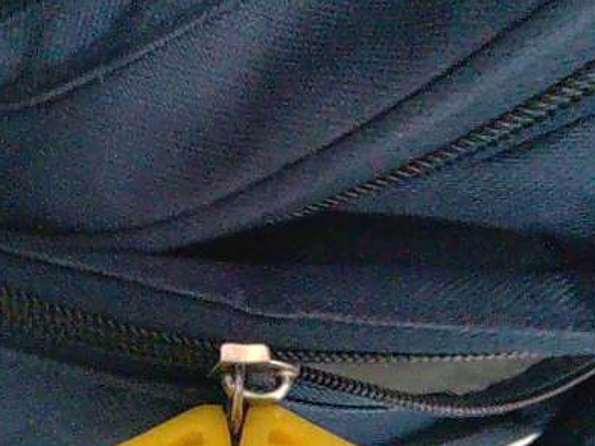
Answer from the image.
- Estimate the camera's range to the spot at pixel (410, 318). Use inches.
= 3.7
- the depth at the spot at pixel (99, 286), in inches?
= 3.6
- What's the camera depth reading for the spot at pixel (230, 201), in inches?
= 3.5
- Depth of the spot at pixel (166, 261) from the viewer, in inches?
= 3.7
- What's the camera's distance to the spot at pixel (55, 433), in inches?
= 3.9
